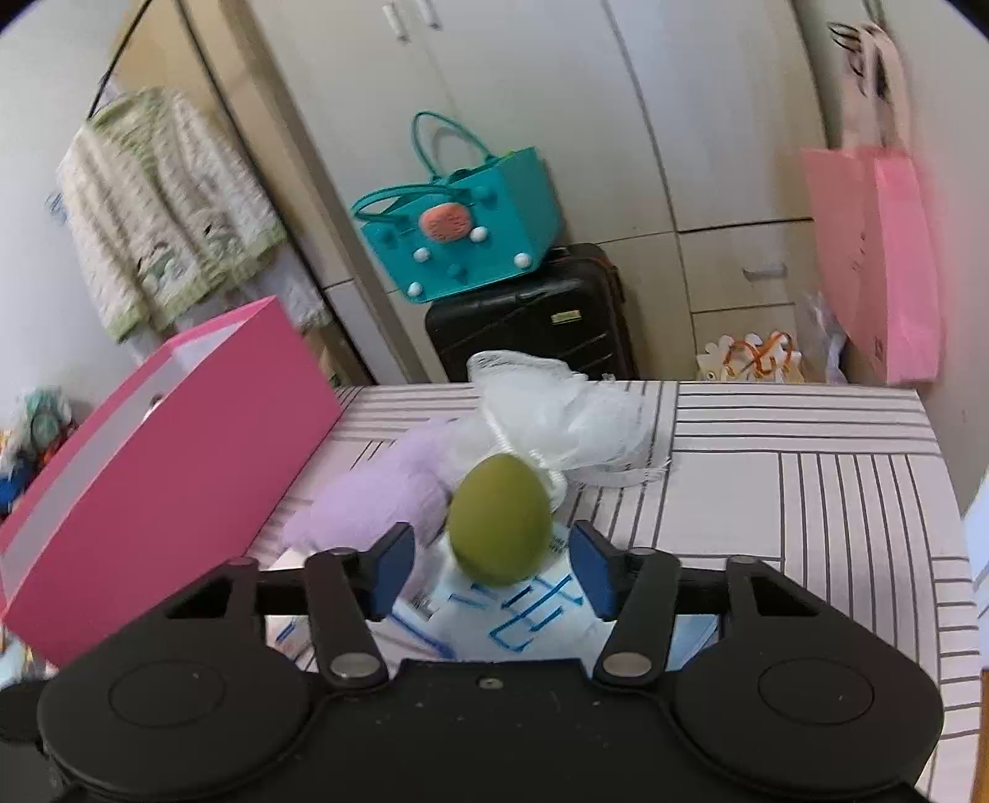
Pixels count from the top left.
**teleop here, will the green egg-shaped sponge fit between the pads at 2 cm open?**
No

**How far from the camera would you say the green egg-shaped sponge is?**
13.9 cm

